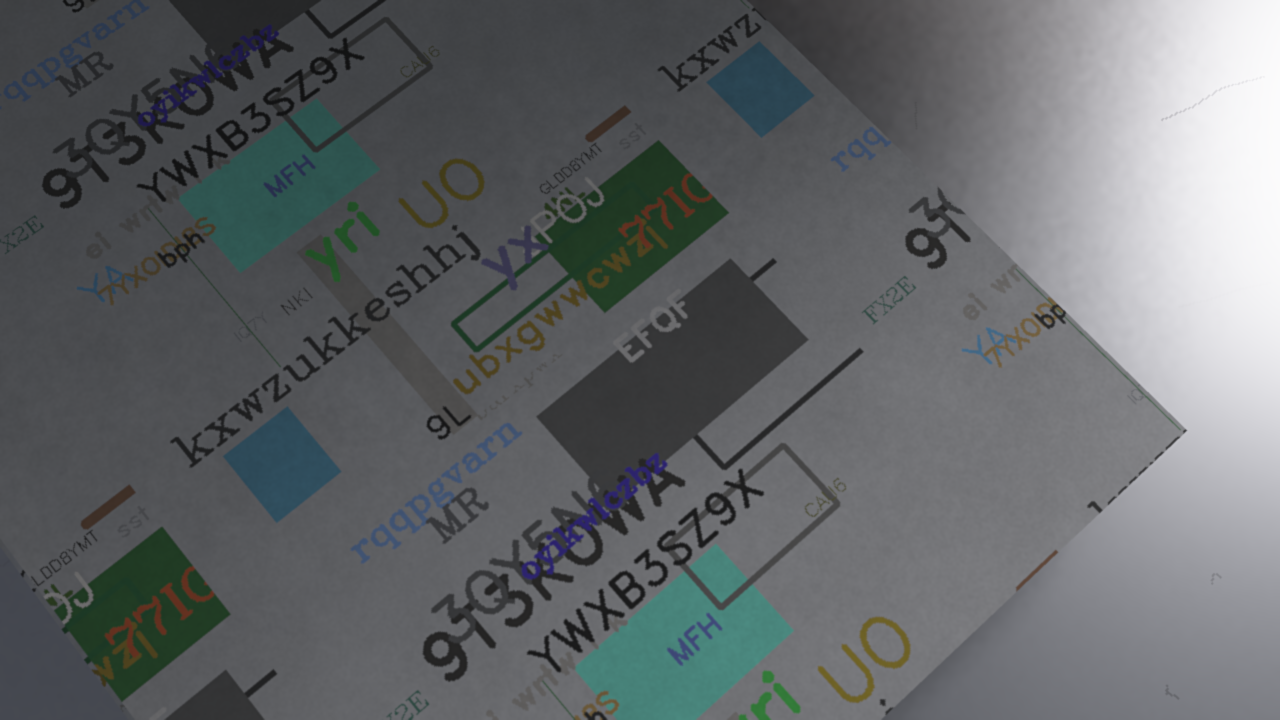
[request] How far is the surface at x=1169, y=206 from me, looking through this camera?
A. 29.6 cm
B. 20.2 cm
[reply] A
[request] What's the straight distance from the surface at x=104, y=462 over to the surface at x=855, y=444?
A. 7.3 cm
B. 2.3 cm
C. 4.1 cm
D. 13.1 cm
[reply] D
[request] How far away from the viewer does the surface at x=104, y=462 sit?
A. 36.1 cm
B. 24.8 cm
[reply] B
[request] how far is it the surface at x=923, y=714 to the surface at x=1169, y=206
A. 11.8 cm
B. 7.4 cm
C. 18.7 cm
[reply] A
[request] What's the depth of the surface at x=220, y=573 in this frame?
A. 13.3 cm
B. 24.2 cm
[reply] B
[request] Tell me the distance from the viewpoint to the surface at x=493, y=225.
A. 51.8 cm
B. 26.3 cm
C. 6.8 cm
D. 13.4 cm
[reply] B
